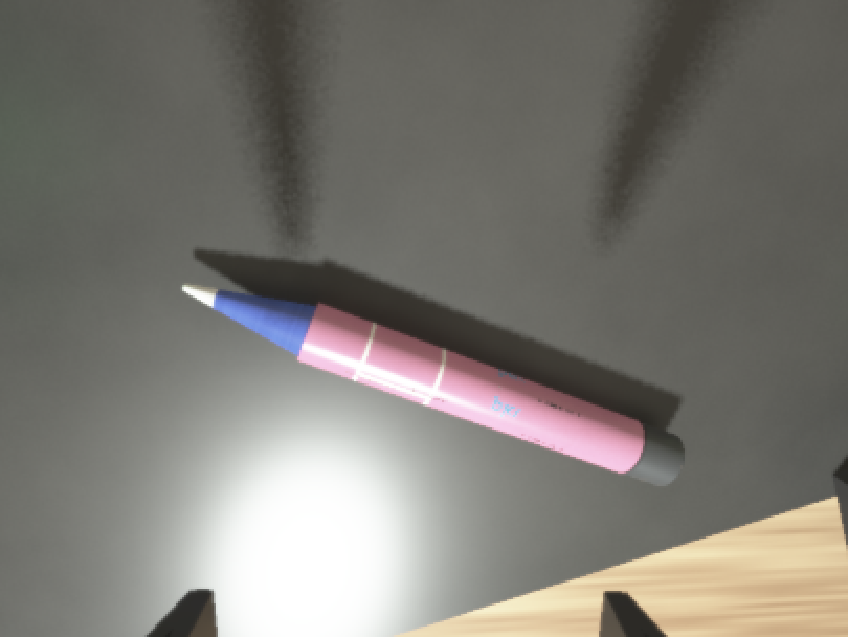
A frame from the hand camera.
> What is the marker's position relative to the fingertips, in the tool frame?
1.1 centimeters to the right, then 2.7 centimeters up, then 5.6 centimeters forward
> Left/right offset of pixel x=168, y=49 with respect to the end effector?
5.6 centimeters to the left
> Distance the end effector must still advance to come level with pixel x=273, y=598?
7.1 centimeters
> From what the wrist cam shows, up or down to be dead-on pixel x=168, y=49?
Up
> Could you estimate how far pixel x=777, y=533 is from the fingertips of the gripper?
14.9 centimeters
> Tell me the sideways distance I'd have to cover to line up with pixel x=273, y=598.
4.4 centimeters to the left
